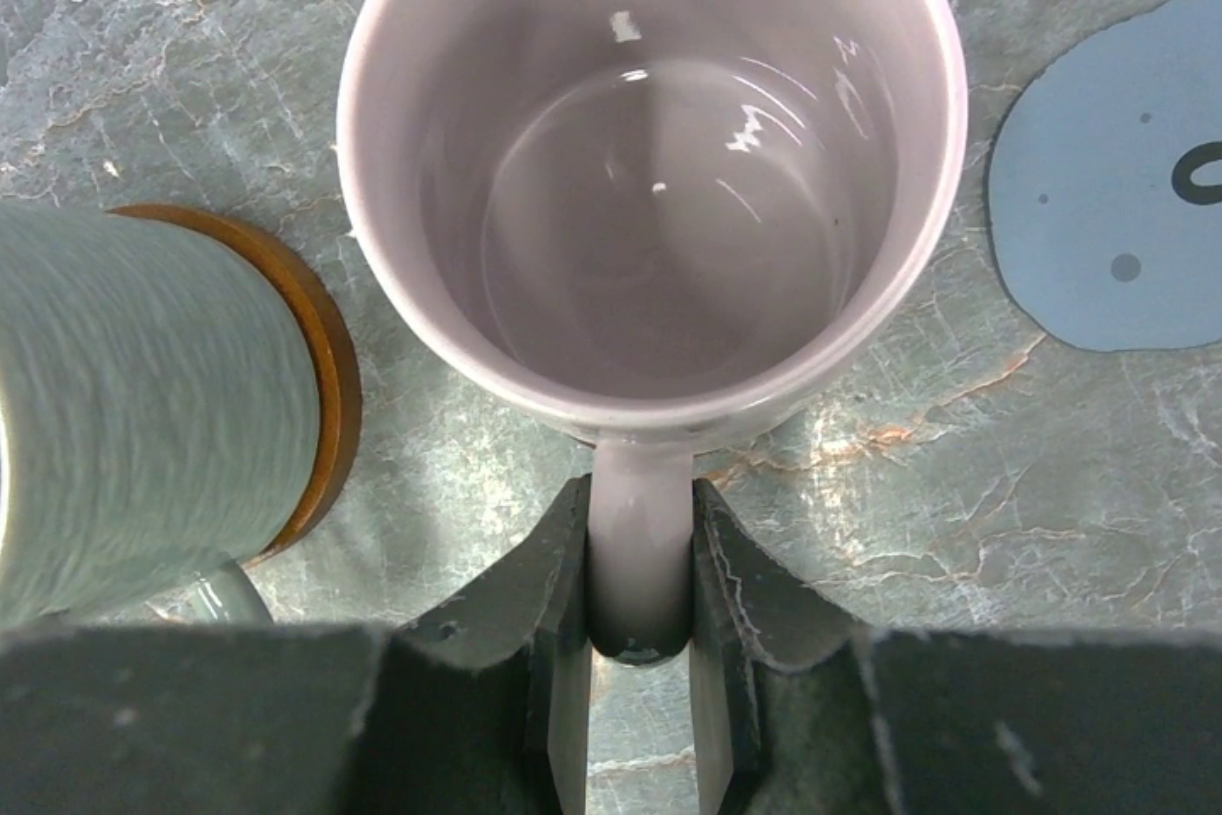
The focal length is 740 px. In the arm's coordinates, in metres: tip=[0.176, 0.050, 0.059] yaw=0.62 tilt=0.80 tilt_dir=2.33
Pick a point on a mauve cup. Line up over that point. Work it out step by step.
Mauve cup: at (650, 174)
Going straight down, the gripper lands at: (672, 451)
Error right in the image ≈ 0.001 m
Error up in the image ≈ 0.064 m
Image right, in the arm's axes = (cos(yaw), sin(yaw)) = (cos(0.62), sin(0.62)) = (0.814, 0.581)
Image up, in the arm's axes = (-sin(yaw), cos(yaw)) = (-0.581, 0.814)
Move = error right × image right + error up × image up = 0.001 × (0.814, 0.581) + 0.064 × (-0.581, 0.814) = (-0.036, 0.053) m
New position = tip + move = (0.176, 0.050) + (-0.036, 0.053) = (0.140, 0.103) m
Distance to move = √((-0.036)² + 0.053²) = 0.064 m
Lined up to begin with (within 0.02 m)? 0.064 ≥ 0.02, so no
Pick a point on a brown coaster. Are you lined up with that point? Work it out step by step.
Brown coaster: at (241, 236)
Going straight down, the gripper lands at: (672, 451)
Error right in the image ≈ -0.117 m
Error up in the image ≈ 0.059 m
Image right, in the arm's axes = (cos(yaw), sin(yaw)) = (cos(0.62), sin(0.62)) = (0.814, 0.581)
Image up, in the arm's axes = (-sin(yaw), cos(yaw)) = (-0.581, 0.814)
Move = error right × image right + error up × image up = -0.117 × (0.814, 0.581) + 0.059 × (-0.581, 0.814) = (-0.130, -0.020) m
New position = tip + move = (0.176, 0.050) + (-0.130, -0.020) = (0.046, 0.030) m
Distance to move = √((-0.130)² + (-0.020)²) = 0.132 m
Lined up (within 0.02 m)? 0.132 ≥ 0.02, so no
